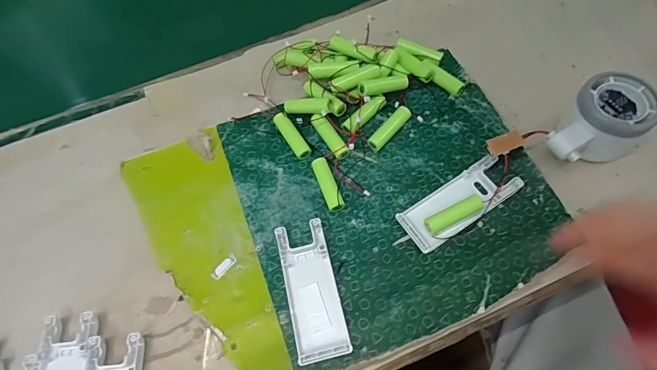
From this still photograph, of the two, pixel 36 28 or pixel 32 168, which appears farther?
pixel 36 28

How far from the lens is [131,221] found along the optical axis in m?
0.34

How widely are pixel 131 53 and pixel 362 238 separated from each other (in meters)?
1.01

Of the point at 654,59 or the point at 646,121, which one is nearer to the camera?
the point at 646,121

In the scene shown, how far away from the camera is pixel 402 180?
344 mm

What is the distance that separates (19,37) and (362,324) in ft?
3.26

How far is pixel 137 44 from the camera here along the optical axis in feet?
3.48

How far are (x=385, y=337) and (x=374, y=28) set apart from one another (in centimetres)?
31.3

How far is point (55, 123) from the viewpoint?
39.2 cm

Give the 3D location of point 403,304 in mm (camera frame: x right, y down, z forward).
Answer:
(57, 91, 296)

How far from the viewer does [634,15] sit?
407 mm

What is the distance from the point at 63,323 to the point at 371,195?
0.27 m

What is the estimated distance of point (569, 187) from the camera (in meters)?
0.33

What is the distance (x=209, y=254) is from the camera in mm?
323

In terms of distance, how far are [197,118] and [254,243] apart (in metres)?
0.14

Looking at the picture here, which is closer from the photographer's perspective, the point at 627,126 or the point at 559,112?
the point at 627,126

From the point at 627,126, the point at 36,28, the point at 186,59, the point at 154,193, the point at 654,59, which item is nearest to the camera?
the point at 627,126

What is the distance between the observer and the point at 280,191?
1.137 ft

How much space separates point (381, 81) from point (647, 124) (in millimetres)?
210

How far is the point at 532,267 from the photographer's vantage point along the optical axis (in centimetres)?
30.1

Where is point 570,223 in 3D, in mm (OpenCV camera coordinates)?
(197, 31, 315)

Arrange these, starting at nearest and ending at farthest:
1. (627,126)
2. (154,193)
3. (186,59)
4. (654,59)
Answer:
(627,126)
(154,193)
(654,59)
(186,59)

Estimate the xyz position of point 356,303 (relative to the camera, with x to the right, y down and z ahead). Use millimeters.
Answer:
(22, 91, 300)
